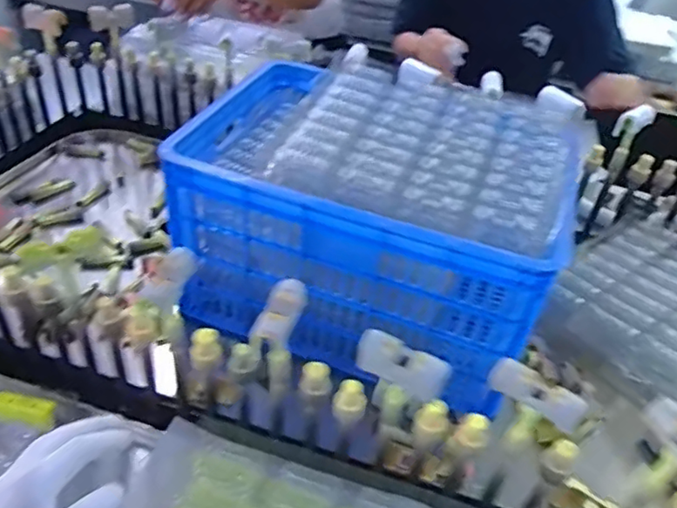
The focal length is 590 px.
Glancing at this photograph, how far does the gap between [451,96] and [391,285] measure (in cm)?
31.1

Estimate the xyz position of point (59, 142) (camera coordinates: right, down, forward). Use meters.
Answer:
(-0.548, -0.219, 1.165)

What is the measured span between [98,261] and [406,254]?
1.709 feet

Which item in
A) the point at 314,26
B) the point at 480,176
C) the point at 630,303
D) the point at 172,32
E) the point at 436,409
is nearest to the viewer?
the point at 436,409

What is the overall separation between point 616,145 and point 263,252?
2.070 ft

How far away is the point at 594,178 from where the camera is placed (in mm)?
1039

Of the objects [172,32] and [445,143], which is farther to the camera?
[172,32]

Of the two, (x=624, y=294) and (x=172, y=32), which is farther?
(x=172, y=32)

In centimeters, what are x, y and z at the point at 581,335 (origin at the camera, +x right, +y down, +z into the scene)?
(34.6, 11.7, 84.6)

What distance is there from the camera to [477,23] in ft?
4.869

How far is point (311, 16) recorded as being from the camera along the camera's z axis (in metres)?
1.511

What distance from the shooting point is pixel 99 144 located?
3.916 ft

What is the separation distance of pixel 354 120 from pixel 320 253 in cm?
19.7

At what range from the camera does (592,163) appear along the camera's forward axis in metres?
1.008

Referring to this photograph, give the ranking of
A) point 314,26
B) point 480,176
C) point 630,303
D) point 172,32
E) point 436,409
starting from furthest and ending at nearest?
point 314,26
point 172,32
point 630,303
point 480,176
point 436,409

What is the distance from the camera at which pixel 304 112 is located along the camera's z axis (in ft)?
2.609

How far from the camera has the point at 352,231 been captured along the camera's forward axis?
0.669 m

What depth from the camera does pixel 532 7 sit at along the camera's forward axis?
1.421m

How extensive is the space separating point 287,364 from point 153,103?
0.840m

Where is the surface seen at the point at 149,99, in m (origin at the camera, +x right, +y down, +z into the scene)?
(-0.392, -0.320, 1.229)

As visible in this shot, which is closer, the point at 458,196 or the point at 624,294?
the point at 458,196

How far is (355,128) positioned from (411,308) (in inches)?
9.64

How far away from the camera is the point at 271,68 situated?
37.06 inches
